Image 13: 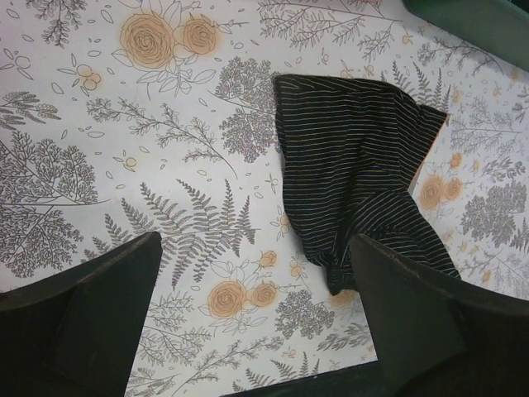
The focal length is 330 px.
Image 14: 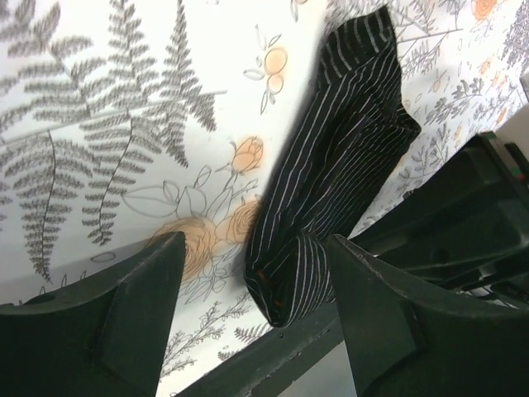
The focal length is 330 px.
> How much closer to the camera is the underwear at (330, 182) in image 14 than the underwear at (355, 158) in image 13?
160 mm.
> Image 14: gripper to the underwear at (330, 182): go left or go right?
Right.
